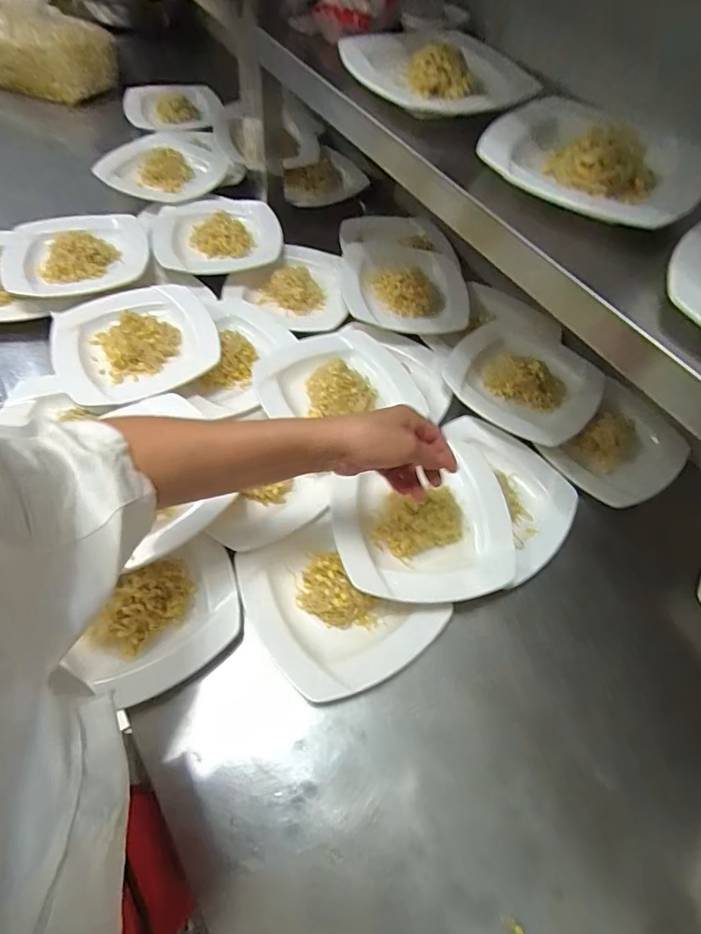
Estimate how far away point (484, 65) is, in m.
0.511
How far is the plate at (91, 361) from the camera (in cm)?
65.1
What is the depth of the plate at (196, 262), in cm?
80.2
